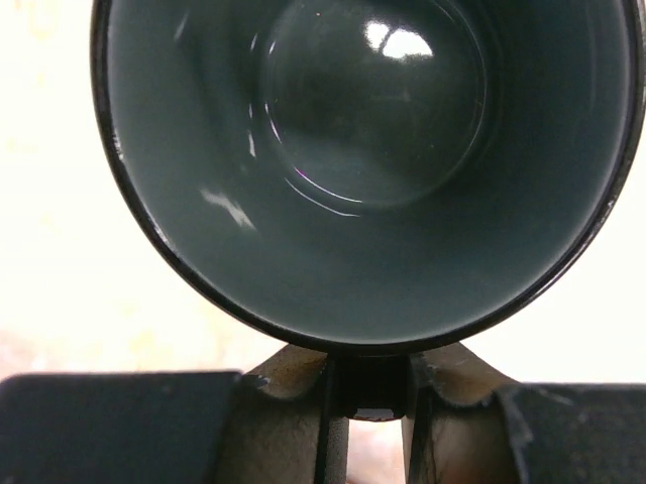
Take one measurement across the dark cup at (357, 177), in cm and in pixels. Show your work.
Physical span: about 8.9 cm
Opposite edges: (116, 177), (624, 177)
Span in pixels = 624 - 116 = 508 px
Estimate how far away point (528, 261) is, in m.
0.085
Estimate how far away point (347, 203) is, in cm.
12.9
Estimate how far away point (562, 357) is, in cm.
33.7
